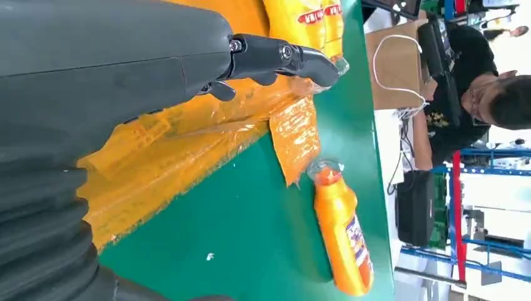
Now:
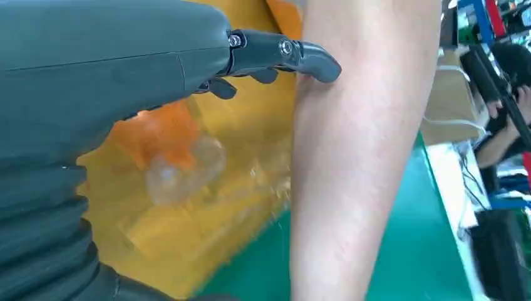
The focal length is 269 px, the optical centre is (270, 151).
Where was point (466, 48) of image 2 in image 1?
[426, 21]
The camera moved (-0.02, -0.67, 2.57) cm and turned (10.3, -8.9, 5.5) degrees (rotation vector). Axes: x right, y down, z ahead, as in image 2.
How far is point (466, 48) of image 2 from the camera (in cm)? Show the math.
In image 1: (426, 21)
Lens distortion: small
Corrected for the turn = (426, 21) rotated by (-10.3, 8.9, -5.5) degrees = (461, 50)
Parallax in x = 461 - 466 = -5 px, too small to triangulate
Depth by eye ≈ 61.9 cm
